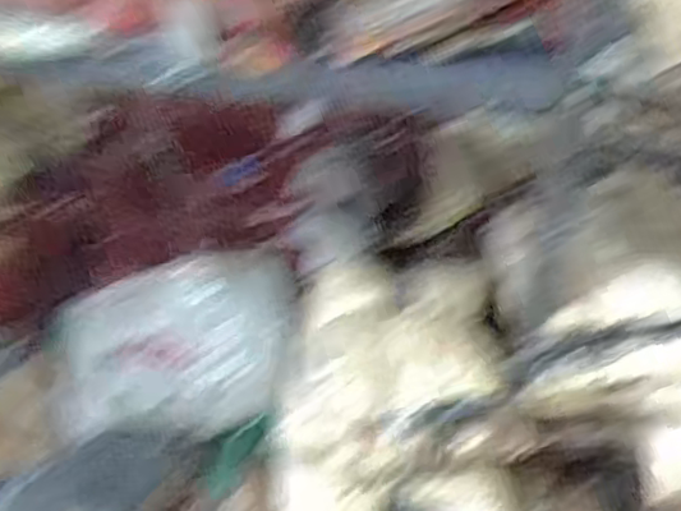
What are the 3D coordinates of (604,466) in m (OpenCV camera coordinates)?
(0.388, 0.310, 1.216)

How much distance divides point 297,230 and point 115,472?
1.467 feet

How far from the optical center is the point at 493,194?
131.6 cm

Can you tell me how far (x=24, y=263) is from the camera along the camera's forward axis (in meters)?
1.536

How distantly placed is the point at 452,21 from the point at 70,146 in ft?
3.475

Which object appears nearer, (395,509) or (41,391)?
(395,509)

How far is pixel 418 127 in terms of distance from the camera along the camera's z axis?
1285 millimetres

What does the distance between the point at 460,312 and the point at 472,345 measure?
57 mm

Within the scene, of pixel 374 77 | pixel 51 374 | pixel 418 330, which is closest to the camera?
pixel 374 77

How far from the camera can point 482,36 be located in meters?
0.901

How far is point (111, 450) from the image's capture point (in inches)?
45.51

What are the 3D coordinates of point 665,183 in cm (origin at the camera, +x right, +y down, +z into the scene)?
(43.0, -9.6, 109.9)

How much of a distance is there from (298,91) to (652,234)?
507mm

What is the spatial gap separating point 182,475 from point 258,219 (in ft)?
1.424

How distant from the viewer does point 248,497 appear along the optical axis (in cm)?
116.6

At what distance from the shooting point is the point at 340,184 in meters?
1.304

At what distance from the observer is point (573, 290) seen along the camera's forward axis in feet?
3.519

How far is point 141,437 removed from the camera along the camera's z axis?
3.821ft

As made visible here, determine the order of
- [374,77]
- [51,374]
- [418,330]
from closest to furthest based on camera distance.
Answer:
[374,77] < [418,330] < [51,374]

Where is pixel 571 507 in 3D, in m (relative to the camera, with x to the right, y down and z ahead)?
(0.336, 0.367, 1.207)

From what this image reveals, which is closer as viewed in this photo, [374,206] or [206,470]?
[206,470]

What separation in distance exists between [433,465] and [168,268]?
493mm
